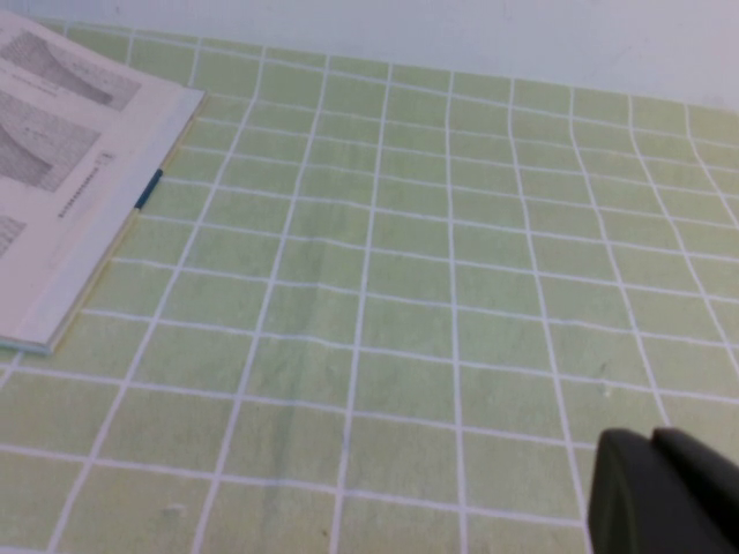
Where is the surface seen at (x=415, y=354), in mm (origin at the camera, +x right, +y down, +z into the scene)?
(23, 31, 338)

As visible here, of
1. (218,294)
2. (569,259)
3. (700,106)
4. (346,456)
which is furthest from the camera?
(700,106)

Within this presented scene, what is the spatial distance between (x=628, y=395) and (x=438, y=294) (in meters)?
0.11

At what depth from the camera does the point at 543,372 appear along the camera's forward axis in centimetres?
34.3

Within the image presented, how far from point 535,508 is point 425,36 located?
1.259 feet

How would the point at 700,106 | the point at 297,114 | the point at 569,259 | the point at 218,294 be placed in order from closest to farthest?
the point at 218,294 < the point at 569,259 < the point at 297,114 < the point at 700,106

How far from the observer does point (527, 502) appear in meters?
0.29

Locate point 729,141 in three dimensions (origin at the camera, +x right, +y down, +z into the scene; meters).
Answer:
(0.286, -0.119, 0.558)

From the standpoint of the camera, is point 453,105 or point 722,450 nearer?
point 722,450

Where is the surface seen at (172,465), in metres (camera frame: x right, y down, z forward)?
(-0.076, 0.068, 0.275)

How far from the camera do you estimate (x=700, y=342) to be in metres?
0.38

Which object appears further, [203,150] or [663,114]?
[663,114]

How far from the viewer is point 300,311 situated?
35.0 centimetres

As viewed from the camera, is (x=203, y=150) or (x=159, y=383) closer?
(x=159, y=383)

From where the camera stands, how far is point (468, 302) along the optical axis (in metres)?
0.37

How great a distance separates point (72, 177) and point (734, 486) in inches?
14.98

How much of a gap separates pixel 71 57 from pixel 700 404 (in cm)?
44.1

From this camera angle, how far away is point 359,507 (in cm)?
27.3

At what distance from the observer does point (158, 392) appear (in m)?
0.30

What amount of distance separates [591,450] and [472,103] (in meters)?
0.32

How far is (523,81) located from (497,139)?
81 mm

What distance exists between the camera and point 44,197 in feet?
1.24

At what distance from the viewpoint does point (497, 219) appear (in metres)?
0.44
